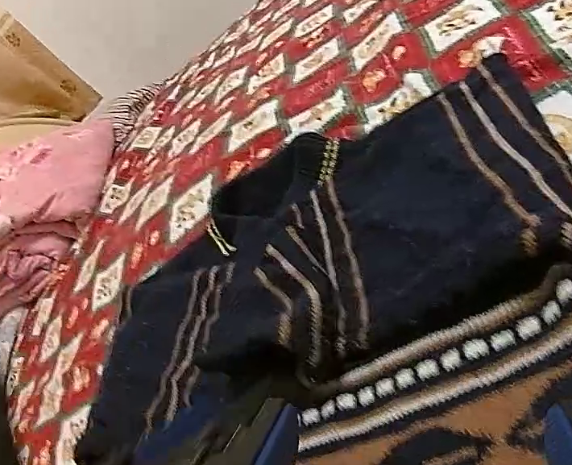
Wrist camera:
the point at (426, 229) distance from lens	27 centimetres.
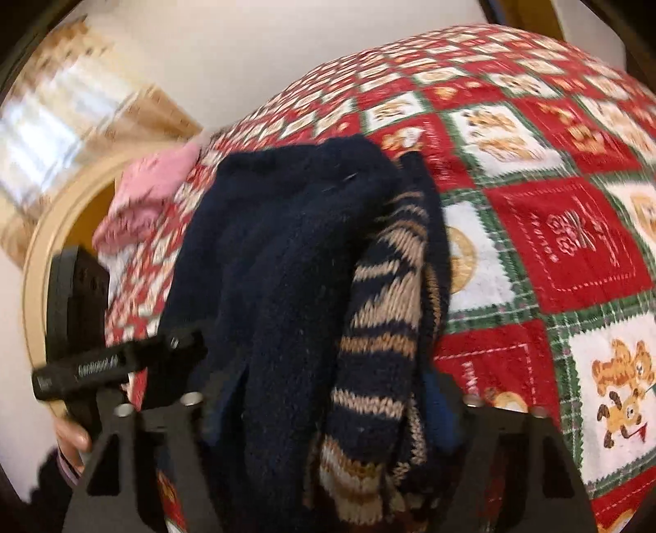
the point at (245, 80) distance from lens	134 centimetres.
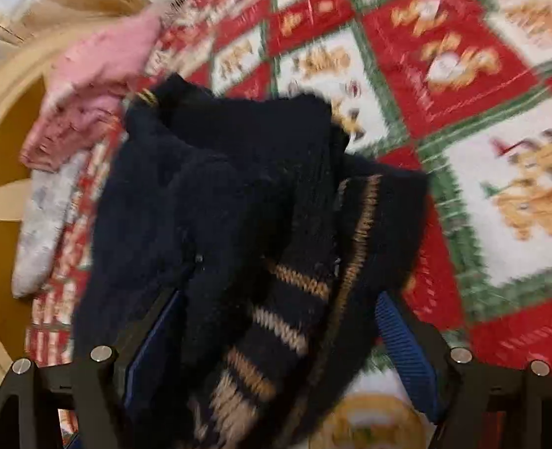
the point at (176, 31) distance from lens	64 centimetres.
